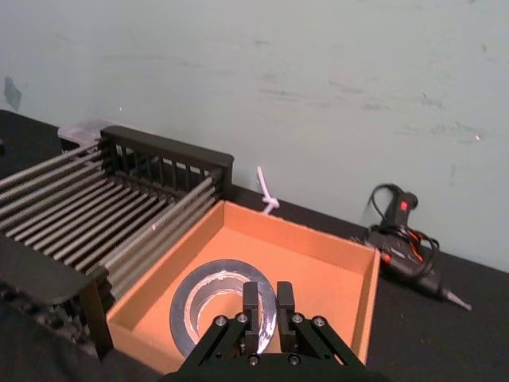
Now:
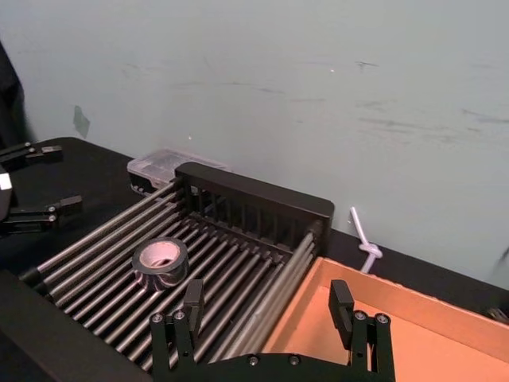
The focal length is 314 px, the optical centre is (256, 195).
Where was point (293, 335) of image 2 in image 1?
[193, 259]
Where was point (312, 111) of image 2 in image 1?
[222, 83]
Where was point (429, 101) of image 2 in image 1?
[307, 74]
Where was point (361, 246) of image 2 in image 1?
[263, 198]
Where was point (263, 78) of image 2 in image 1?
[181, 52]
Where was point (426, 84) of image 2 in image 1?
[304, 60]
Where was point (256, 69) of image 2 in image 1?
[175, 44]
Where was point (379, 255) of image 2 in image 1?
[277, 205]
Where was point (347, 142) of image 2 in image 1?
[251, 109]
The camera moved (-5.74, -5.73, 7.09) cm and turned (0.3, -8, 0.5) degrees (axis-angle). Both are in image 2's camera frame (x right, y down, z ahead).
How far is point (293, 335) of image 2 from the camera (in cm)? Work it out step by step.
Match in image 1: (193, 259)
Lens distortion: small
Corrected for the turn = (193, 259) rotated by (-0.3, 8, -0.5) degrees = (238, 260)
Shift in y = 260 - 335 = -75 px
Pixels from centre = 260 - 195 = 65 px
Depth = (focal length * move down - pixels from centre * move ahead) / shift = (314 * (-5.73) - 65 * 7.09) / (-75) = (-1799.22 - 460.85) / (-75) = -2260.07 / (-75) = 30.1 cm
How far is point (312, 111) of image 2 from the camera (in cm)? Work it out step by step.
Match in image 1: (222, 83)
Lens distortion: small
Corrected for the turn = (222, 83) rotated by (-0.3, 8, -0.5) degrees = (265, 86)
Shift in x = 265 - 312 = -47 px
Pixels from centre = 265 - 256 = 9 px
Depth = (focal length * move right - pixels from centre * move ahead) / shift = (314 * (-5.74) - 9 * 7.09) / (-47) = (-1802.36 - 63.81) / (-47) = -1866.17 / (-47) = 39.7 cm
